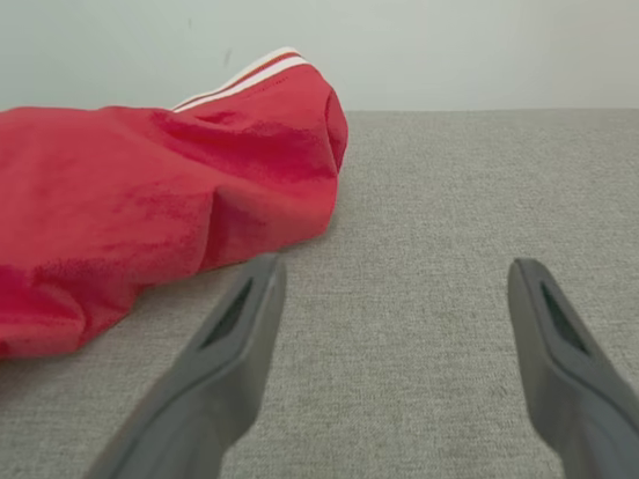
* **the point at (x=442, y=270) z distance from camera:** 253 millimeters
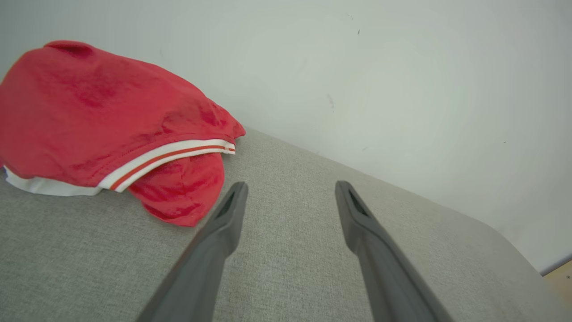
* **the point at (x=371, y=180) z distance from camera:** 453 millimeters
